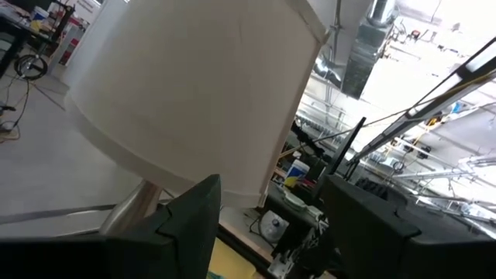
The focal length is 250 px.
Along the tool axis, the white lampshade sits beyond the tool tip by 4 inches.
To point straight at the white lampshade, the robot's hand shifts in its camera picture up.
